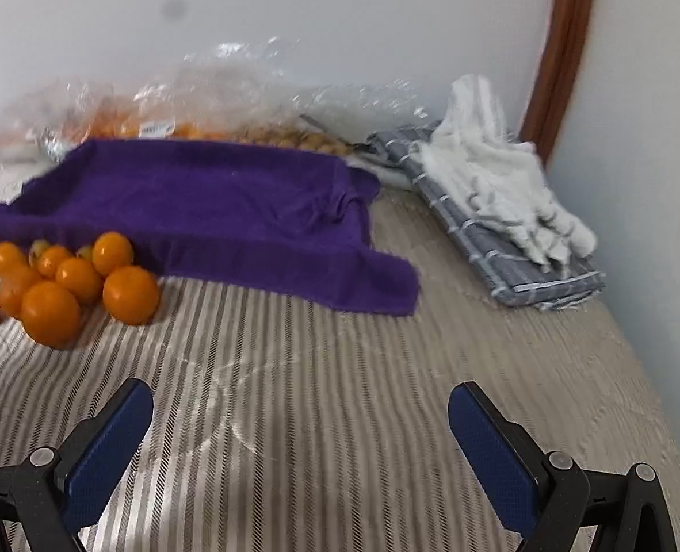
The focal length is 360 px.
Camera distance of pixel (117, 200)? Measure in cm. 31.0 centimetres.
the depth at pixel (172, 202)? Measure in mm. 325 millimetres.
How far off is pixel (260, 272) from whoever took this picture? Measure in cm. 25.5 centimetres.
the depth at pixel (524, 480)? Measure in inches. 2.5 inches.
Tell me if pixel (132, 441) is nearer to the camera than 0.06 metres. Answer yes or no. No.
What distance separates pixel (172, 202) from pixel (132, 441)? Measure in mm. 294 millimetres.
